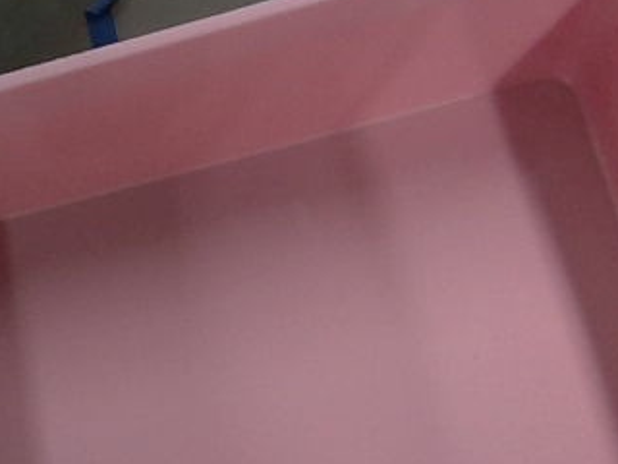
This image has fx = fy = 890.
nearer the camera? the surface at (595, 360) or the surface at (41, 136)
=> surface at (41, 136)
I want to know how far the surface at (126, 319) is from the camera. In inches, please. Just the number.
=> 12.2
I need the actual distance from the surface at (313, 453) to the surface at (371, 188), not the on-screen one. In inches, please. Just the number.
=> 3.5
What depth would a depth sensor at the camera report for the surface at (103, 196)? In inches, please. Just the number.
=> 12.5
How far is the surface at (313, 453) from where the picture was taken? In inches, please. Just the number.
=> 11.7
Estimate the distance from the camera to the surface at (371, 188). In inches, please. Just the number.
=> 12.2
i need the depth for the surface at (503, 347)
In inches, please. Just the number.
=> 11.7
